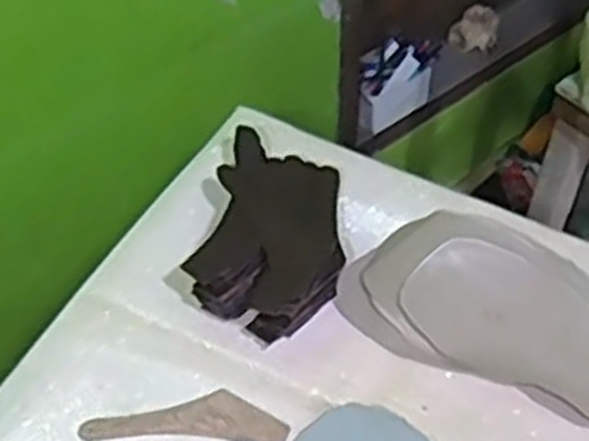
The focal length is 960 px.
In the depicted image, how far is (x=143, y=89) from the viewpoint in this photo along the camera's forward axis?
1.129 meters

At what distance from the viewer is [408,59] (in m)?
1.458

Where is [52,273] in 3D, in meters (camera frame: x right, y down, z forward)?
(-0.299, 0.067, 1.227)

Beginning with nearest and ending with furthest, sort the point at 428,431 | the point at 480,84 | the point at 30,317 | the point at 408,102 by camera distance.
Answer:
the point at 428,431 → the point at 30,317 → the point at 408,102 → the point at 480,84

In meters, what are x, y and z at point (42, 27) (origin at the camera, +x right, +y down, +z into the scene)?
(-0.255, -0.197, 1.014)

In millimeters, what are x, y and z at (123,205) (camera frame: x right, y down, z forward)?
(-213, -18, 1229)

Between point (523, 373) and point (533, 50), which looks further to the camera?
point (533, 50)

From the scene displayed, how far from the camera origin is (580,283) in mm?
768

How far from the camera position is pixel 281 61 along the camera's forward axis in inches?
49.07

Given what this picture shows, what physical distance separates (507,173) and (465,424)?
111.9cm

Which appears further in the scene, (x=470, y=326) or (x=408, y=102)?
(x=408, y=102)

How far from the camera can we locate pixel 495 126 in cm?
173.3

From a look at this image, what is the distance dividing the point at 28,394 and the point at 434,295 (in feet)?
1.065

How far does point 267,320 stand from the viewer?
2.474ft

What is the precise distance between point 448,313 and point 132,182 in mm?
569

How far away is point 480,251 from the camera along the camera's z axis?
78.6cm

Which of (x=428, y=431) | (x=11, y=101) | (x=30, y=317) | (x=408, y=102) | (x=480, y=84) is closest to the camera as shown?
(x=428, y=431)

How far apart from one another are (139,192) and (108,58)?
211 millimetres

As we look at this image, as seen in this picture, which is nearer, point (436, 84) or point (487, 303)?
point (487, 303)

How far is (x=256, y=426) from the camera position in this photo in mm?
733

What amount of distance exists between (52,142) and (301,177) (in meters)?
0.428

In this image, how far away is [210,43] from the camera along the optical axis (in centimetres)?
116.3

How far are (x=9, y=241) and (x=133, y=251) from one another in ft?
1.283
